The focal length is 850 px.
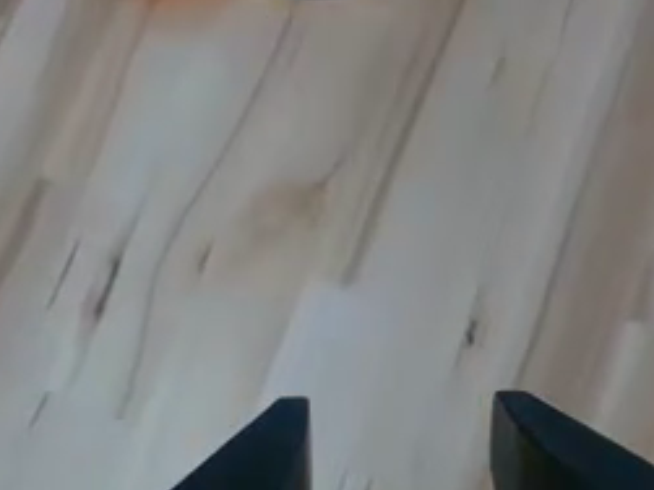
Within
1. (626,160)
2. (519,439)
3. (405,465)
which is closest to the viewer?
(519,439)

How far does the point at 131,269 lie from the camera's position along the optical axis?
0.366 m

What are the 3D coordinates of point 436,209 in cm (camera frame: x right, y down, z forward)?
(4.7, -1.5, 36.5)

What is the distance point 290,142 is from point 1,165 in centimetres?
13.2

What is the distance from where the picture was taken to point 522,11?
0.386m

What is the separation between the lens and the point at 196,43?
0.392 m

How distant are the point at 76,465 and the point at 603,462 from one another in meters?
0.303

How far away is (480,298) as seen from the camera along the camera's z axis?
1.163 ft

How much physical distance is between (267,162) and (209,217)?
35mm

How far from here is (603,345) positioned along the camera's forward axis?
1.137 feet

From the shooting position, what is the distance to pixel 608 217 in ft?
1.181

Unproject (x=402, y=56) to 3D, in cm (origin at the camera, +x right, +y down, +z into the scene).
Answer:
(3.4, -8.5, 38.4)

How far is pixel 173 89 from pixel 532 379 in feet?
0.666

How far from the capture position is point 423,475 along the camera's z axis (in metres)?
0.338

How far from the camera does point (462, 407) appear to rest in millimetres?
343

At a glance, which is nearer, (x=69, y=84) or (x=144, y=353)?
(x=144, y=353)

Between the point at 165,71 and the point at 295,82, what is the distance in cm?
6.0

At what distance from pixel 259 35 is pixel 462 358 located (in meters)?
0.172

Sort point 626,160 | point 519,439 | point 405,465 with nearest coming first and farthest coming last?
point 519,439, point 405,465, point 626,160

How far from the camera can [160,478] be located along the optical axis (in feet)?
1.126

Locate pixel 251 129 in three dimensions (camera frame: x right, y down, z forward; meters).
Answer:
(-0.034, -0.051, 0.379)

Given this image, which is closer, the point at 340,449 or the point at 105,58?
the point at 340,449

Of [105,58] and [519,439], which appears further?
[105,58]
